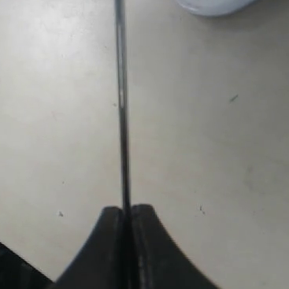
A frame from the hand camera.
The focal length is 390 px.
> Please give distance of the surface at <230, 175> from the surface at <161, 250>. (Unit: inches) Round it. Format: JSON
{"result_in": 5}
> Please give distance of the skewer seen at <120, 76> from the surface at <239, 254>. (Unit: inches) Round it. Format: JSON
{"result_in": 5}
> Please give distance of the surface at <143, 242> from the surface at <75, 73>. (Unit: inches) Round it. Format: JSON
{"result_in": 8}
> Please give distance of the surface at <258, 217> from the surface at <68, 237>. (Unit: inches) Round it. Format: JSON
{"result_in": 5}
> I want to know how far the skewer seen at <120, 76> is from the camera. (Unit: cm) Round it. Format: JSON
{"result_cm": 25}
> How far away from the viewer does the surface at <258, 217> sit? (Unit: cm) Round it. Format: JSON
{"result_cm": 21}
